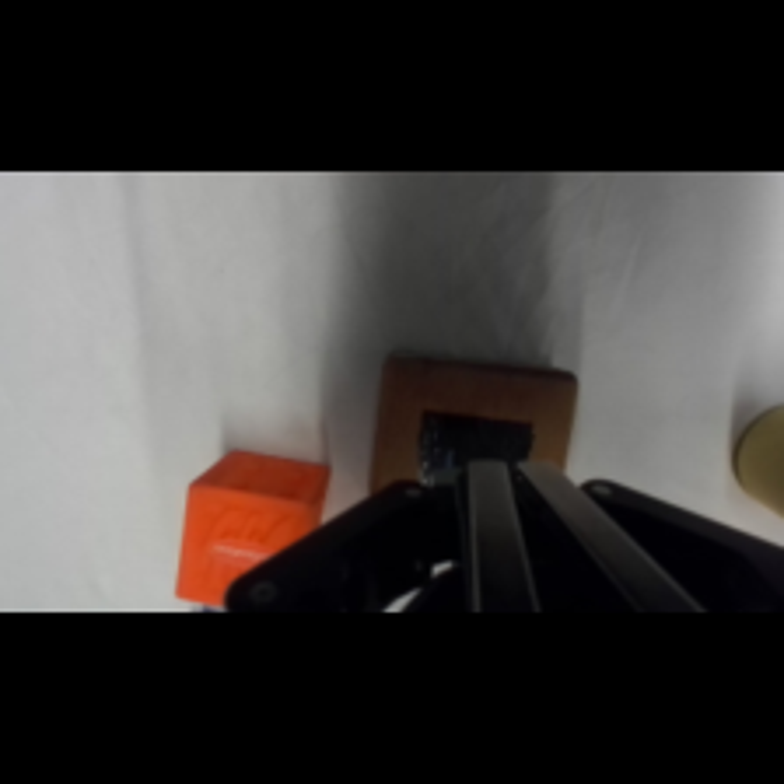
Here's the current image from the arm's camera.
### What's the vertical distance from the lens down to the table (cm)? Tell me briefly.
The lens's height over the table is 22.8 centimetres.

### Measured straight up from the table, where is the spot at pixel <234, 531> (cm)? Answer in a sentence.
Measured up from the table, the spot at pixel <234, 531> is at 5.0 centimetres.

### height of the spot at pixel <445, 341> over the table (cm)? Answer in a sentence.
Measured up from the table, the spot at pixel <445, 341> is at 0.0 centimetres.

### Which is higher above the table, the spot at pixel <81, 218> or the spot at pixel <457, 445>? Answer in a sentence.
Of the spot at pixel <81, 218> and the spot at pixel <457, 445>, the spot at pixel <457, 445> is higher.

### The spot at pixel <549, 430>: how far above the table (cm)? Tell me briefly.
The spot at pixel <549, 430> is 3.8 centimetres above the table.

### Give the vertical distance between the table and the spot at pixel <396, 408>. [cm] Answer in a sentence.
Relative to the table, the height of the spot at pixel <396, 408> is 3.6 centimetres.

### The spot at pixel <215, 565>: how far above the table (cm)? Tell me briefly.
The spot at pixel <215, 565> is 5.1 centimetres above the table.

